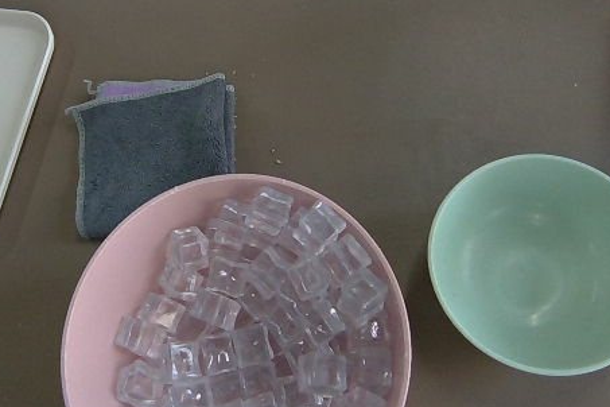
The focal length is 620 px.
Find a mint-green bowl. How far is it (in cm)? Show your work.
Pixel: (547, 260)
Edges: (499, 360), (594, 170)
Span in pixels = √((594 - 499)² + (360 - 170)²) = 212 px
Real span ≈ 13.2 cm
Depth = focal length · real span / span in pixels = 620 · 13.2 / 212 = 38.6 cm
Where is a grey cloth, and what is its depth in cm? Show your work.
Pixel: (158, 135)
Edges: (79, 162), (232, 150)
Span in pixels = √((232 - 79)² + (162 - 150)²) = 153 px
Real span ≈ 12.5 cm
Depth = focal length · real span / span in pixels = 620 · 12.5 / 153 = 50.7 cm
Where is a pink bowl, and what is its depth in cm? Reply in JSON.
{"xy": [125, 267], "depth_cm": 39.9}
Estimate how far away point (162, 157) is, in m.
0.488
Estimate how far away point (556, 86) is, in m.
0.466
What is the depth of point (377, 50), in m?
0.499
